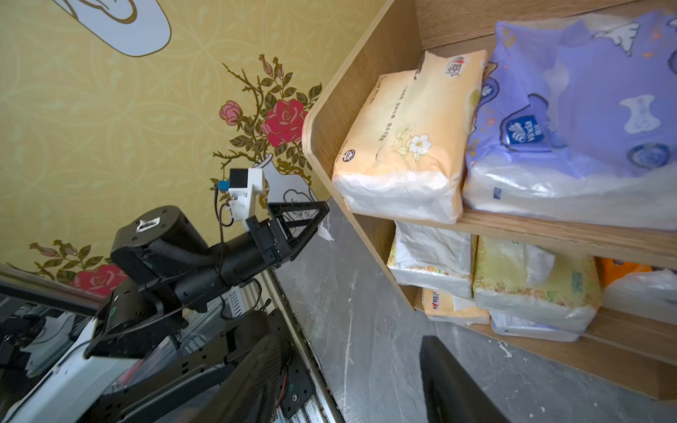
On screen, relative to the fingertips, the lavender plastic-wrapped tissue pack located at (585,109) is higher.
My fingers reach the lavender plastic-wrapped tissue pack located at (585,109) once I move 0.133 meters to the right, 0.077 meters up and 0.081 meters forward.
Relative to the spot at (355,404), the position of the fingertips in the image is higher.
